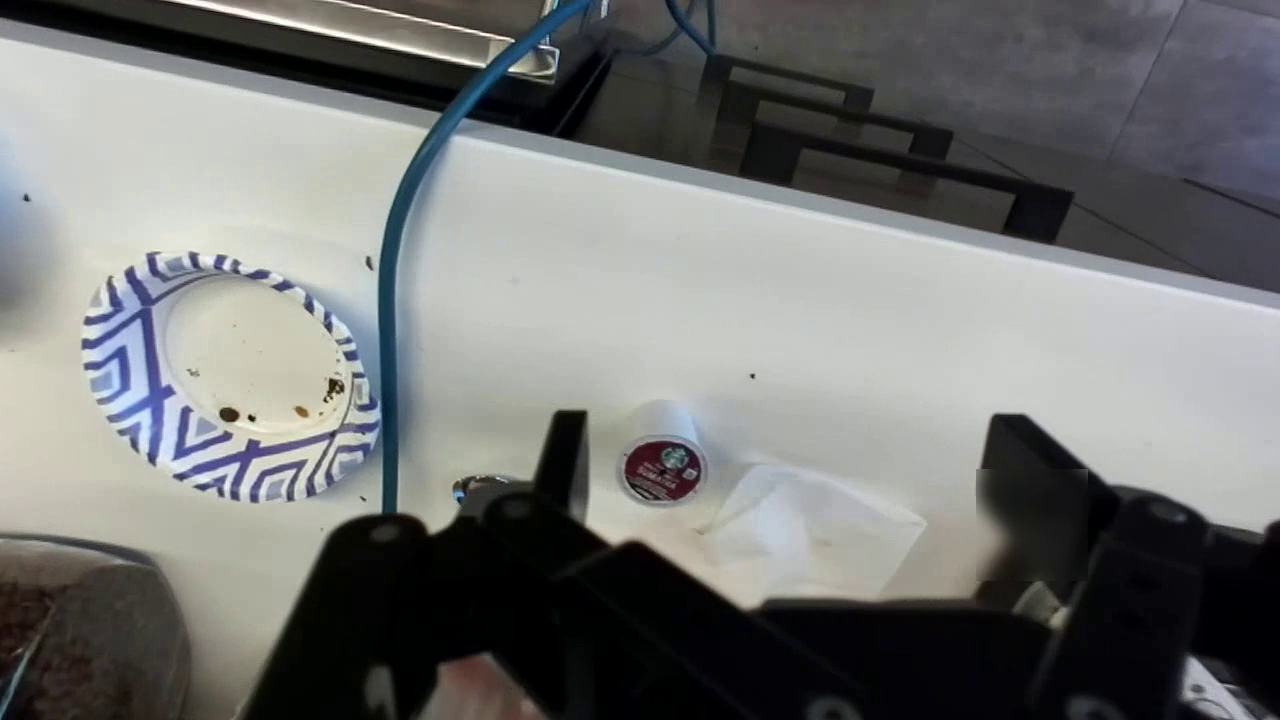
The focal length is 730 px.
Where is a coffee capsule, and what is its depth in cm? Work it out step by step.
Location: (663, 467)
Edges: (641, 407), (674, 504)
Apparent span = sqrt((674 - 641)**2 + (504 - 407)**2) = 102 px
Physical span ~ 5.6 cm
Depth = focal length * physical span / apparent span = 730 * 5.6 / 102 = 40.1 cm
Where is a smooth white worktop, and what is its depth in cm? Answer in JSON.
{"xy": [899, 331], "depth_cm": 39.5}
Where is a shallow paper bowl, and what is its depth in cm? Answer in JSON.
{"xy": [254, 340], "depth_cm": 40.9}
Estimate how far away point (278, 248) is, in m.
0.39
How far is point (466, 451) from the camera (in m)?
0.44
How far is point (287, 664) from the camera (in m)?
0.08
